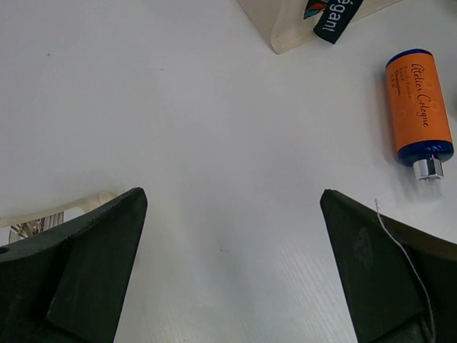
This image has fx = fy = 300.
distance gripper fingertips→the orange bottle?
28.8 centimetres, roughly.
